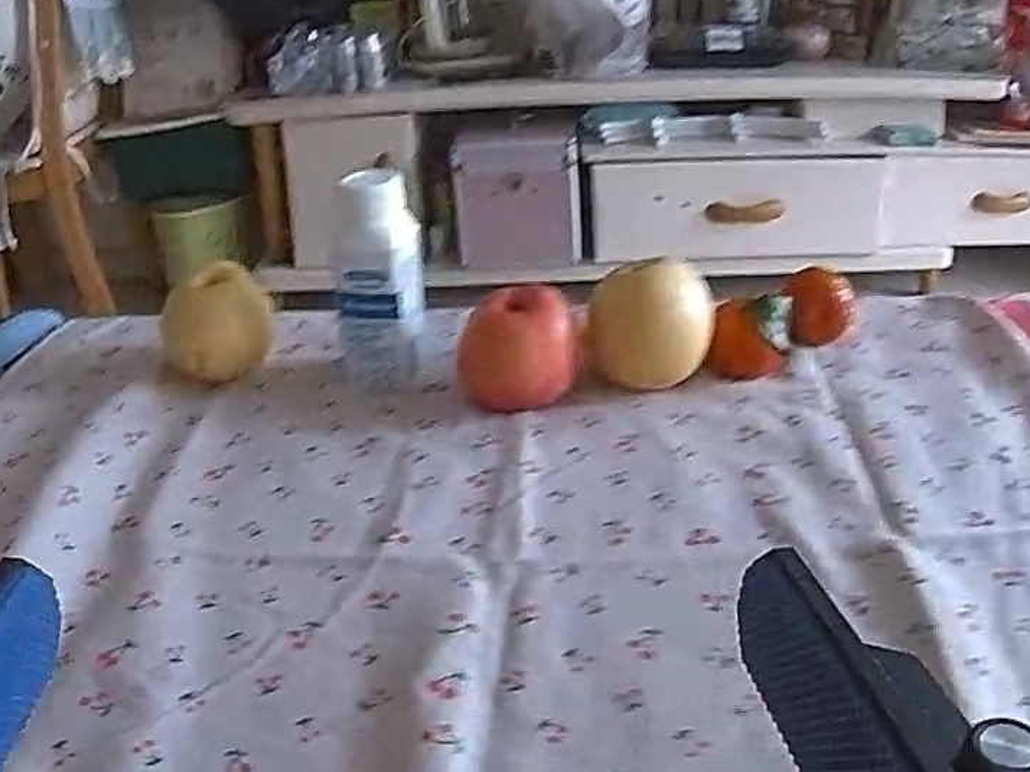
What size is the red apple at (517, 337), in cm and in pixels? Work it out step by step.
Real size ≈ 7.4 cm
Opposite edges: (517, 286), (517, 411)
Size in pixels = 411 − 286 = 125 px
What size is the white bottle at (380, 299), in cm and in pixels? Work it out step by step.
Real size ≈ 14.0 cm
Opposite edges: (373, 169), (385, 388)
Size in pixels = √((385 − 373)² + (388 − 169)²) = 219 px
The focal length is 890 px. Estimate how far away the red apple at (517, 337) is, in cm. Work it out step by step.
Distance from the camera = focal length × real size ÷ size in pixels = 890 × 7.4 ÷ 125 = 52.7 cm
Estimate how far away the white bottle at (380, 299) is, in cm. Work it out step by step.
Distance from the camera = focal length × real size ÷ size in pixels = 890 × 14.0 ÷ 219 = 56.9 cm
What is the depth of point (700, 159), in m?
1.47
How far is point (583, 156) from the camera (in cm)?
150.0
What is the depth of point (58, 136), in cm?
150.3
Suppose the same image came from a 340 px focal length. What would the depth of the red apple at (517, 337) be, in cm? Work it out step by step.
Distance from the camera = focal length × real size ÷ size in pixels = 340 × 7.4 ÷ 125 = 20.1 cm
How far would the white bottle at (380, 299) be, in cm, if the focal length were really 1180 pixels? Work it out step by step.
Distance from the camera = focal length × real size ÷ size in pixels = 1180 × 14.0 ÷ 219 = 75.4 cm
